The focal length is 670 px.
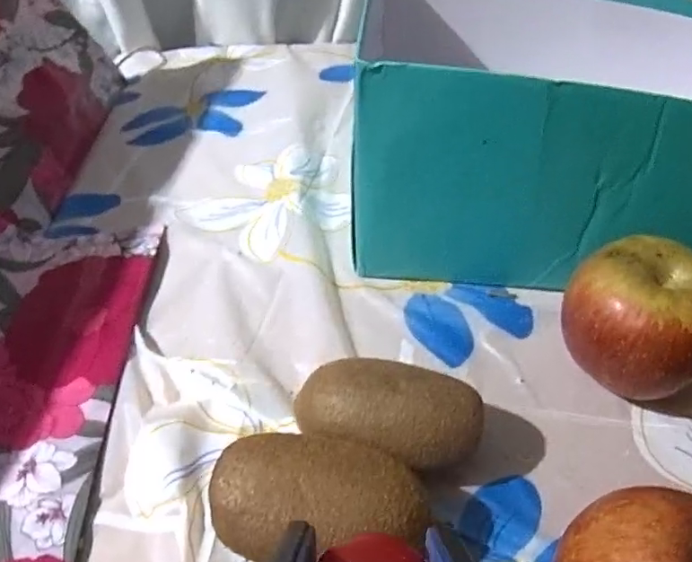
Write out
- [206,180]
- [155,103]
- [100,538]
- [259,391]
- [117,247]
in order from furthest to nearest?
[155,103], [206,180], [117,247], [259,391], [100,538]

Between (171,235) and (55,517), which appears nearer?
(55,517)

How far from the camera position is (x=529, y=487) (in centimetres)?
23.4

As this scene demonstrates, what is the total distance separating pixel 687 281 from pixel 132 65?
0.493m

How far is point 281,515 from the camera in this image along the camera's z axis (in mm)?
192

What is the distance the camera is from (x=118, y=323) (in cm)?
29.9

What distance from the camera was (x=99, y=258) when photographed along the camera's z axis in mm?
342

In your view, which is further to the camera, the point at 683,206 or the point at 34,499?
the point at 683,206

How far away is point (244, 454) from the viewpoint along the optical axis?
20.5 centimetres

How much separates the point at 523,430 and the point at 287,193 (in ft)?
0.614

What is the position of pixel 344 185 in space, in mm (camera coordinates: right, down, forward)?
(-1, -56, 392)

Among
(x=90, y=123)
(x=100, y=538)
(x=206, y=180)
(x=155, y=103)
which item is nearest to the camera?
(x=100, y=538)

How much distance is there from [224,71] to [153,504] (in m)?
0.406

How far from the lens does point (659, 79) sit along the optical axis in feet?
1.444

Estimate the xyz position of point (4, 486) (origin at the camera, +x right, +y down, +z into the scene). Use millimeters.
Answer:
(-136, 77, 232)

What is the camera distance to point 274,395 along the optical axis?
0.265 meters

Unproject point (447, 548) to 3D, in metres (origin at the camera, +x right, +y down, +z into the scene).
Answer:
(0.019, 0.049, 0.115)

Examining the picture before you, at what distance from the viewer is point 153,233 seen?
35.2 centimetres

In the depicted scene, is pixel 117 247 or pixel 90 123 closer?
pixel 117 247

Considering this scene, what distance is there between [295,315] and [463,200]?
0.091 meters

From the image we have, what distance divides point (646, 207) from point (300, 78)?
1.040ft

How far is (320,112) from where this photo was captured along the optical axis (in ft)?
1.522

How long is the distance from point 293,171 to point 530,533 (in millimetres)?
246
